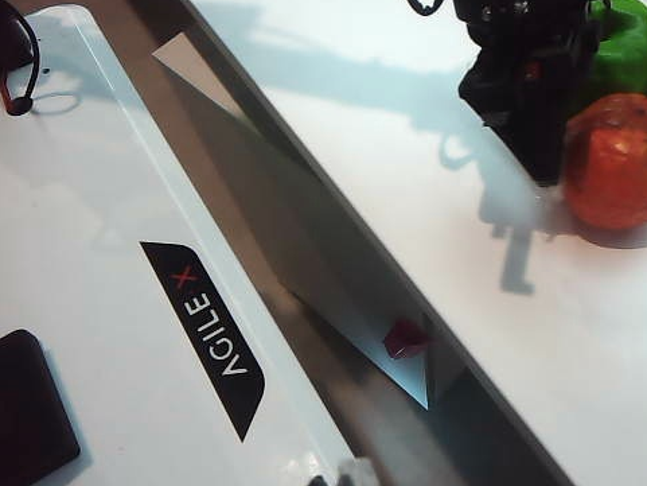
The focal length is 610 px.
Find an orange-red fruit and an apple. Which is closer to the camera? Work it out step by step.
Orange-red fruit: at (627, 160), depth: about 32.0 cm
Apple: at (623, 41), depth: about 35.5 cm
Depths: 32.0 < 35.5
Answer: orange-red fruit
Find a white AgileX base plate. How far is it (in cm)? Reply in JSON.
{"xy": [117, 333], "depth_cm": 36.3}
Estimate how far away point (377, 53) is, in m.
0.458
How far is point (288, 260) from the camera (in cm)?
96.2
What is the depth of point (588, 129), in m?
0.332
